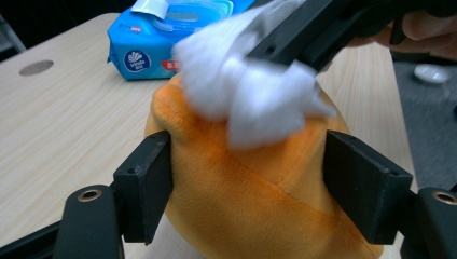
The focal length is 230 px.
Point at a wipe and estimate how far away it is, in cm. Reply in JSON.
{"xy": [259, 94], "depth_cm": 6.1}
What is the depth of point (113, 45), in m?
0.28
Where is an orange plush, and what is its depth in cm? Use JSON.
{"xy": [252, 208], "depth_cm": 8.8}
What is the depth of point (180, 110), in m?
0.08
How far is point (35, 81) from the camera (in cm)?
34.2
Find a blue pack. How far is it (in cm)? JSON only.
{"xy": [144, 35], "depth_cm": 28.6}
